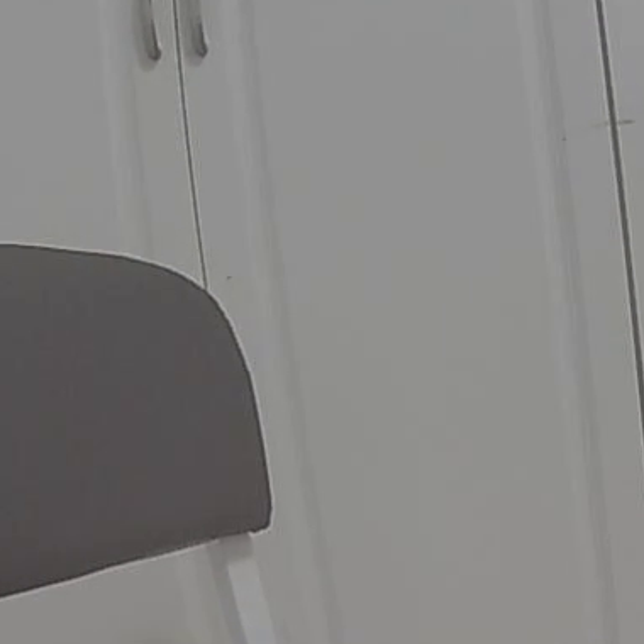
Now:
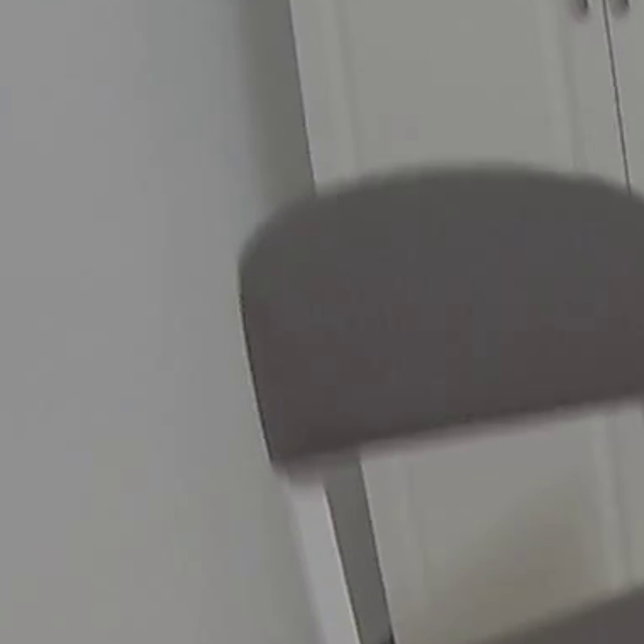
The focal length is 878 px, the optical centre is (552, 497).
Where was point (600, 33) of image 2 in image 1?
[173, 82]
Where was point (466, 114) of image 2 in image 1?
[15, 183]
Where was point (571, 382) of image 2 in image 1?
[95, 530]
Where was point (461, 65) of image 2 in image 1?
[11, 123]
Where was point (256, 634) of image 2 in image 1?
out of view
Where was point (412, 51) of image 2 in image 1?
out of view
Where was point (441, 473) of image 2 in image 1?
out of view
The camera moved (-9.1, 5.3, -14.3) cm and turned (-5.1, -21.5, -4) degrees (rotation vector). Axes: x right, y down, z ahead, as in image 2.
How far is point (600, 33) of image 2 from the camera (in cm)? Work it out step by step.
Match in image 1: (173, 82)
Lens distortion: too large to triangulate
Depth by eye ≈ 91.8 cm
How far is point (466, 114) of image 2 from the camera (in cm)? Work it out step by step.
Match in image 1: (15, 183)
Lens distortion: too large to triangulate
Depth by eye ≈ 98.5 cm
